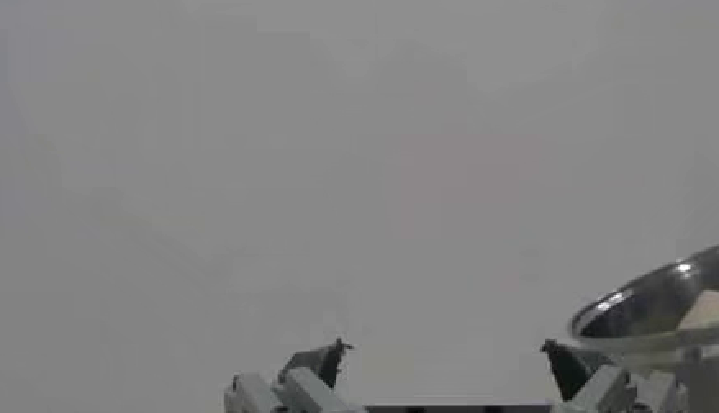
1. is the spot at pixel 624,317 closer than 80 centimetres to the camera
yes
